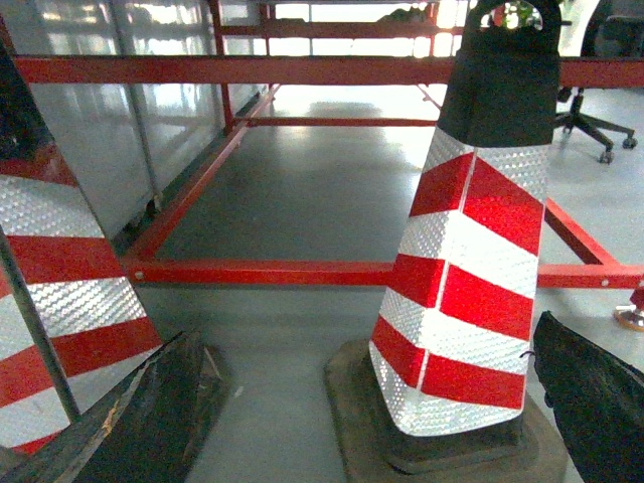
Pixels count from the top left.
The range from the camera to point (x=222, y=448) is 67.4 cm.
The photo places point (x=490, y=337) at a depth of 53.9 cm.
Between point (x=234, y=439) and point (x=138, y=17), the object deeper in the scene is point (x=138, y=17).
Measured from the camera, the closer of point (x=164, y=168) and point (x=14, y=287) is point (x=14, y=287).
